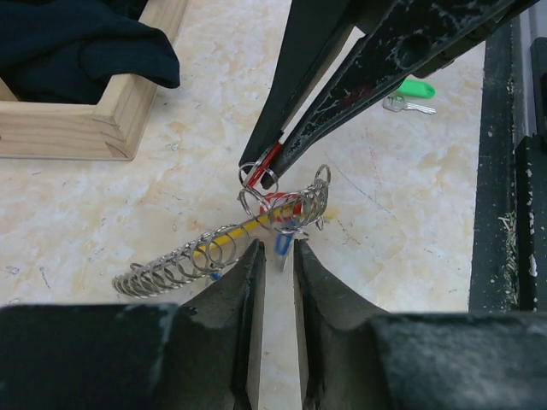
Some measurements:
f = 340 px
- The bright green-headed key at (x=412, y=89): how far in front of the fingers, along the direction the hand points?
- 9.4 inches.
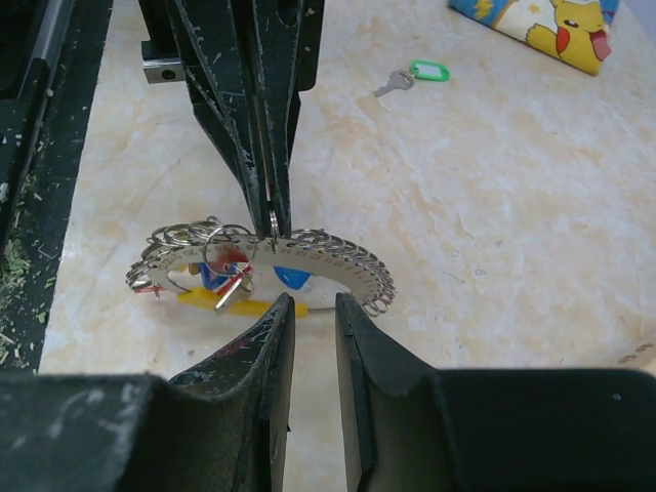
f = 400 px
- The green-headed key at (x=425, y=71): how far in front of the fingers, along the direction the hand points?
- 13.2 inches.
